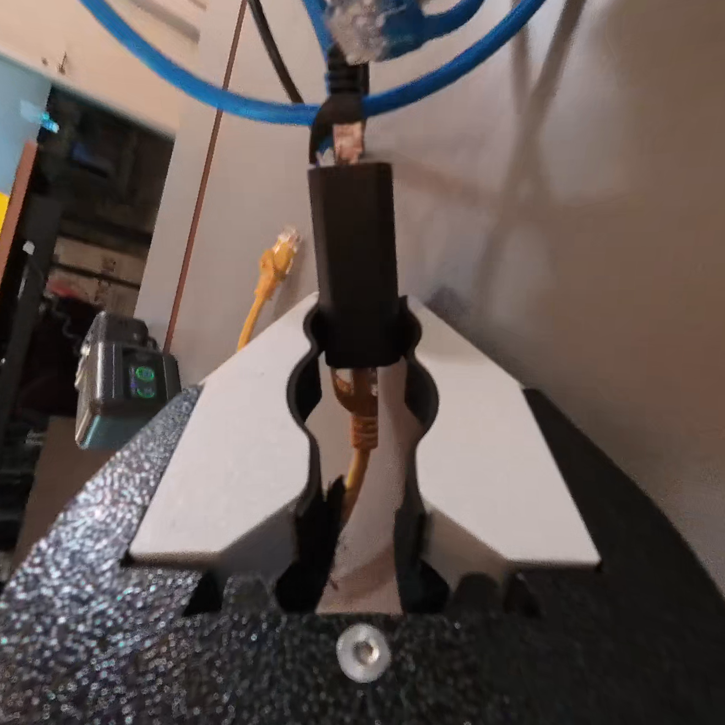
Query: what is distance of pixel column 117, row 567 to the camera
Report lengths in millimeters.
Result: Looks like 62 millimeters.
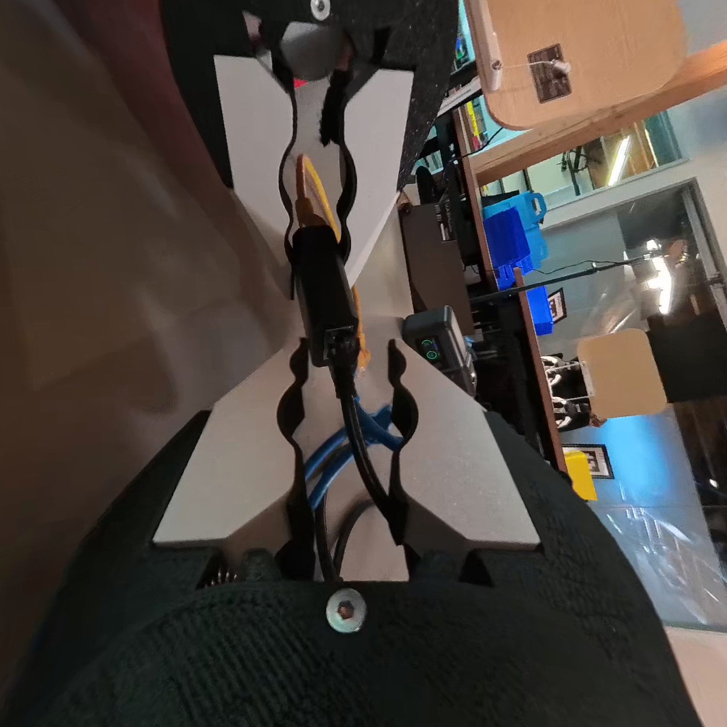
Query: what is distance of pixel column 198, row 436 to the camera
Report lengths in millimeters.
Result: Looks like 84 millimeters.
